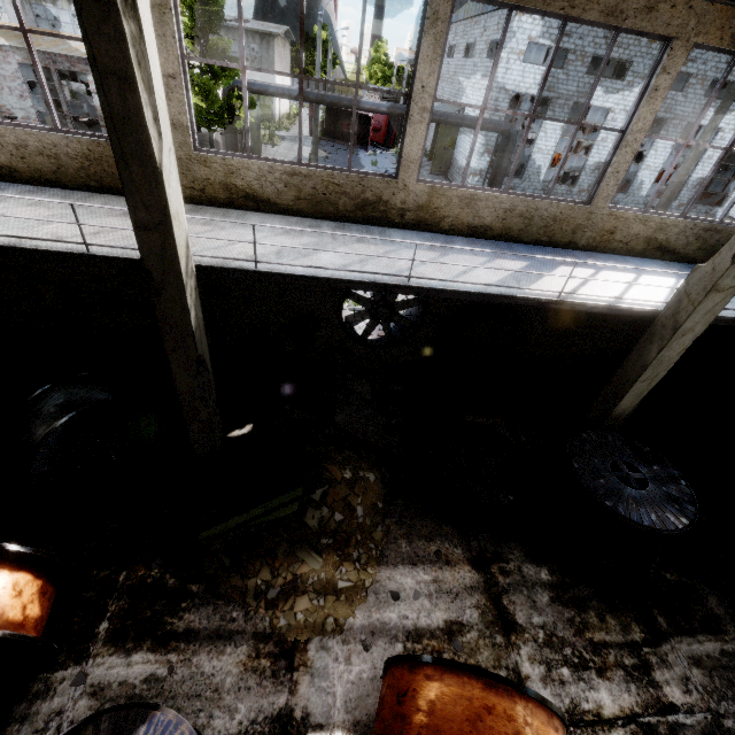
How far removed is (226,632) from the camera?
537 centimetres

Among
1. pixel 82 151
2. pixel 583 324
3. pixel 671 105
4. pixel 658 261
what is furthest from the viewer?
pixel 671 105

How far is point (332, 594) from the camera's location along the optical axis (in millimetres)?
5922

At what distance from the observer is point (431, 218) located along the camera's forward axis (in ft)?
24.9

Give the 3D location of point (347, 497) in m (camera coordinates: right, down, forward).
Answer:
(-0.37, 2.39, 6.73)

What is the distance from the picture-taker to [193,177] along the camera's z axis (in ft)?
22.4

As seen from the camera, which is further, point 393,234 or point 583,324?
point 583,324

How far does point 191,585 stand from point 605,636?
6737 millimetres

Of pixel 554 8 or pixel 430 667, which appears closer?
pixel 430 667

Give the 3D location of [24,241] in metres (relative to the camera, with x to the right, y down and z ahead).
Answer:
(-4.80, -1.76, 5.14)

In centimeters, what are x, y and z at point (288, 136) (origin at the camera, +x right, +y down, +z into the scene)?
(-829, -2438, 3872)

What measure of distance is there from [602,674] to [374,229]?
8.46 meters

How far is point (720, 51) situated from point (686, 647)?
32.6 ft

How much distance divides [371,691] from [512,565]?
318cm

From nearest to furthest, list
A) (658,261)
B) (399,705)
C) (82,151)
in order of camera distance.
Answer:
(399,705) < (82,151) < (658,261)

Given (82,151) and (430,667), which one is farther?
(82,151)

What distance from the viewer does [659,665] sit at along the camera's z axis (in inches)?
228

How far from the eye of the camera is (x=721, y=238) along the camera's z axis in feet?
27.1

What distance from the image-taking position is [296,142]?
1427 inches

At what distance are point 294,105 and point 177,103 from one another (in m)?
67.4

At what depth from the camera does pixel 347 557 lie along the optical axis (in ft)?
20.7

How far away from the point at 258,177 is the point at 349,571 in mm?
7260

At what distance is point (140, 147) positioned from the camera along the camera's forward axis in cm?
389
